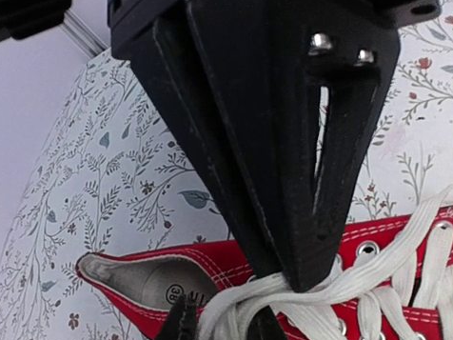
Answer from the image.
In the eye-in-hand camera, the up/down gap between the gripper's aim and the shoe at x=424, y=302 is 0.6 centimetres down.
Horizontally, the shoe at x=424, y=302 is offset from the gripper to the right.
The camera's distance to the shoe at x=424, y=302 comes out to 9.4 centimetres.
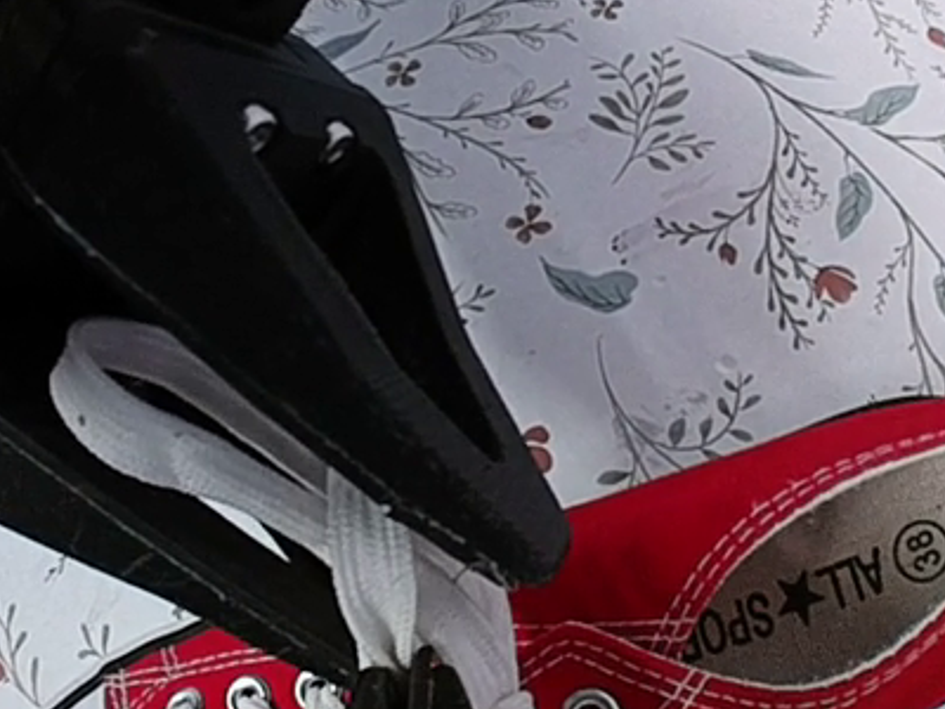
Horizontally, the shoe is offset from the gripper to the right.
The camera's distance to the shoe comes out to 14.2 centimetres.
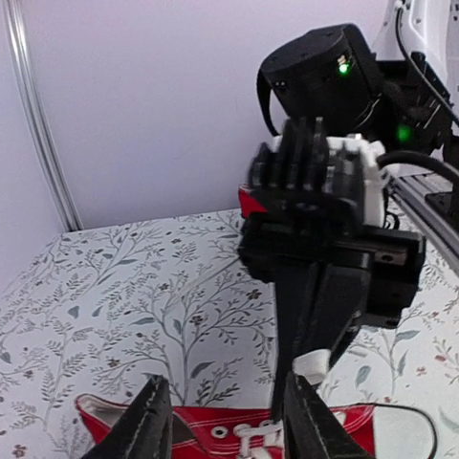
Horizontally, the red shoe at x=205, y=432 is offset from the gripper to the left.
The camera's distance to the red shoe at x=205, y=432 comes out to 17.6 centimetres.
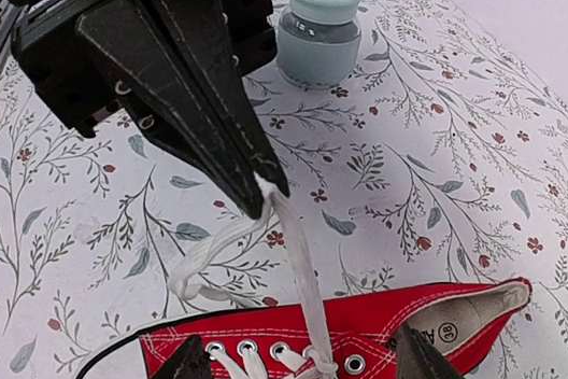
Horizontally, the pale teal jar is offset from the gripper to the right.
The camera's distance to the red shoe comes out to 20.0 centimetres.
